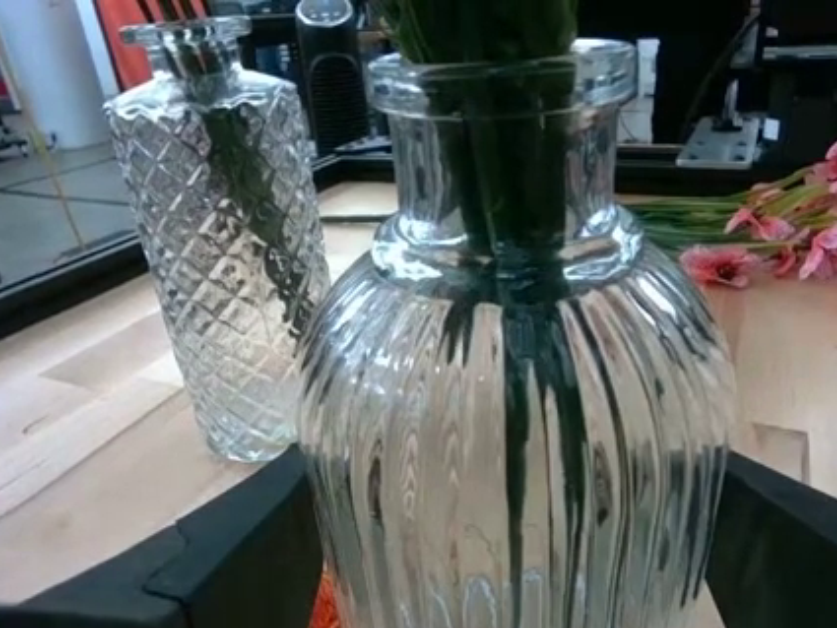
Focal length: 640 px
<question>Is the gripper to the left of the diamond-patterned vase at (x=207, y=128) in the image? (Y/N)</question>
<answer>N</answer>
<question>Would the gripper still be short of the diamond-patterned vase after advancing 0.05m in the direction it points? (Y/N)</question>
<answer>Y</answer>
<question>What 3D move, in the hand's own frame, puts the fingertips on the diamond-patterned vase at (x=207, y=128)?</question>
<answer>0.075m to the left; 0.055m up; 0.082m forward</answer>
